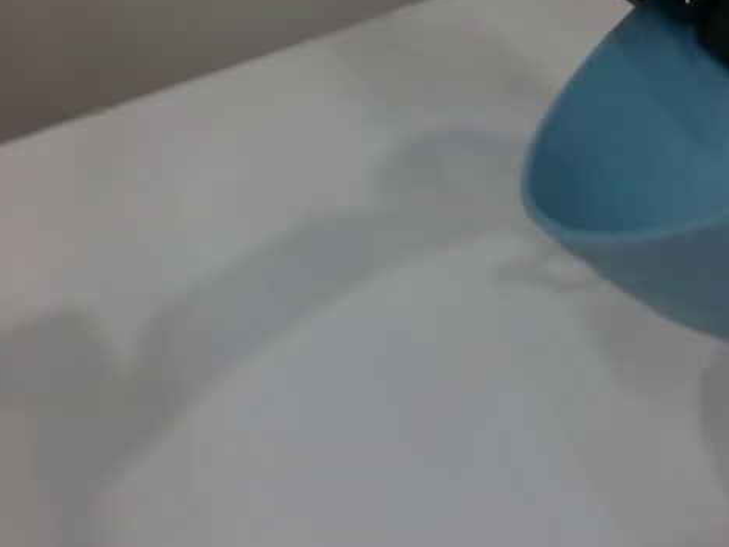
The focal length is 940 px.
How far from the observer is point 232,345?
0.464 m

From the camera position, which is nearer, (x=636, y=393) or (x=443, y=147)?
(x=636, y=393)

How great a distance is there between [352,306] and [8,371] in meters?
0.184

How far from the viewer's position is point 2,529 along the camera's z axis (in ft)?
1.387

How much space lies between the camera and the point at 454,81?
563 millimetres

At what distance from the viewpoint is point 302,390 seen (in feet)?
1.405

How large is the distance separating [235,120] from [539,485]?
1.115 ft

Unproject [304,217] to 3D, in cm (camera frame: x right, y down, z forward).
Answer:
(-3.2, -3.0, 51.6)

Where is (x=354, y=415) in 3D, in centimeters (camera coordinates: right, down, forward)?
(-0.4, 6.2, 40.8)

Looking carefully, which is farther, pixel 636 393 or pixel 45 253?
pixel 45 253

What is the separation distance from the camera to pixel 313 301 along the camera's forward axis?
0.468 meters

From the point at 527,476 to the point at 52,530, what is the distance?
20.6 cm

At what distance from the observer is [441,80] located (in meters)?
0.568

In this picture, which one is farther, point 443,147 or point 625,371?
point 443,147

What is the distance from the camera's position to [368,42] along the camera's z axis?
0.627m

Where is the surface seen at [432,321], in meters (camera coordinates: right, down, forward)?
(0.031, 0.022, 0.433)

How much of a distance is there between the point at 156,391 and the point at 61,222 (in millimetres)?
176

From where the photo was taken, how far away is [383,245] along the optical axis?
1.574 ft

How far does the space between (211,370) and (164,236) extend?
4.61 inches

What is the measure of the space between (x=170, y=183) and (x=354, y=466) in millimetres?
259

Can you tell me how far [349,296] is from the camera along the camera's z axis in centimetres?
46.2
